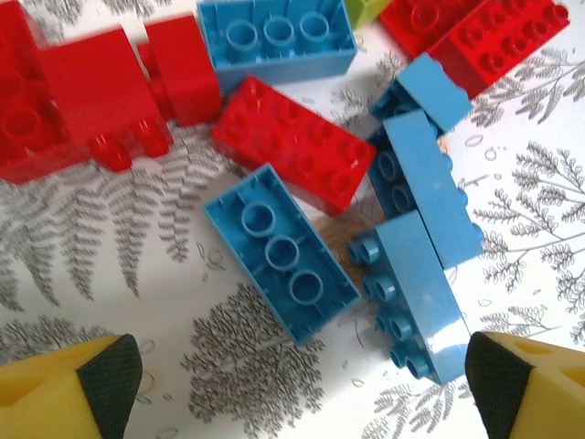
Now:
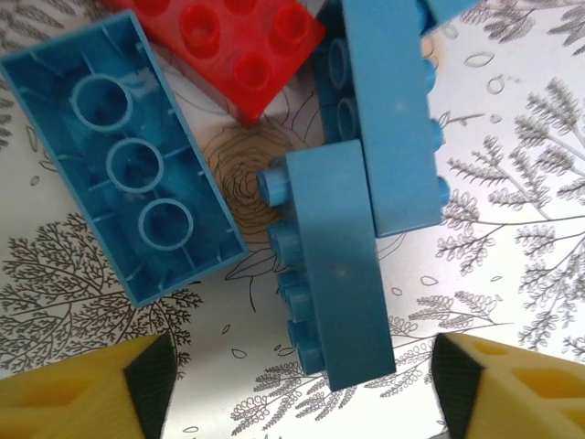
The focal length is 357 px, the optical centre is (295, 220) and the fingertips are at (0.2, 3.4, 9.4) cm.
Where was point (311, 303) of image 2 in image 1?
[413, 323]
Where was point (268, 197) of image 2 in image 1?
[367, 257]
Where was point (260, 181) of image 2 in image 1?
[354, 249]
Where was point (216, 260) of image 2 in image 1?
[341, 305]
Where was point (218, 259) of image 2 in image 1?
[343, 304]
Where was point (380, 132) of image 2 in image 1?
[428, 202]
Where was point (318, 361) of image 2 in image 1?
[427, 367]
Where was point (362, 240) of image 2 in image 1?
[435, 273]
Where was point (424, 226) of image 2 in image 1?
[471, 259]
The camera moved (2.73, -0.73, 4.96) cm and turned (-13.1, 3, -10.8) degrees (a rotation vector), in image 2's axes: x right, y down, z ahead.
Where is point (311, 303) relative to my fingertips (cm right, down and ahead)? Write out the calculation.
In image 1: (413, 323)
Lens distortion: small
Corrected for the turn = (413, 323) rotated by (13.1, -3, 10.8) degrees = (375, 255)
Parallax in x = 375 − 311 = 64 px
Pixels from centre = 375 − 295 = 80 px
Depth = (focal length × move right − pixels from centre × move ahead) / parallax = (357 × 2.73 − 80 × 4.96) / 64 = (974.61 − 396.8) / 64 = 577.81 / 64 = 9.0 cm
Right of the camera = (x − centre x) × depth / focal length = (311 − 295) × 9.0 / 357 = 0.4 cm
Down from the camera = (y − centre y) × depth / focal length = (303 − 220) × 9.0 / 357 = 2.1 cm
From the fingertips = (right, down, depth) − fingertips = (0.4, 2.1, 9.0) − (0.2, 3.4, 9.4) = (0.2, -1.3, -0.4) cm
Between the fingers? maybe
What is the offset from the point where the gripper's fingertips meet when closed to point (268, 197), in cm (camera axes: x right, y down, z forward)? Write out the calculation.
In image 1: (367, 257)
Lens distortion: small
Corrected for the turn = (367, 257) rotated by (13.1, -3, 10.8) degrees = (347, 187)
Parallax in x = 347 − 268 = 79 px
Pixels from centre = 347 − 295 = 52 px
Depth = (focal length × move right − pixels from centre × move ahead) / parallax = (357 × 2.73 − 52 × 4.96) / 79 = (974.61 − 257.92) / 79 = 716.69 / 79 = 9.1 cm
Right of the camera = (x − centre x) × depth / focal length = (268 − 295) × 9.1 / 357 = -0.7 cm
Down from the camera = (y − centre y) × depth / focal length = (197 − 220) × 9.1 / 357 = -0.6 cm
From the fingertips = (right, down, depth) − fingertips = (-0.7, -0.6, 9.1) − (0.2, 3.4, 9.4) = (-0.9, -4.0, -0.3) cm
Between the fingers? no
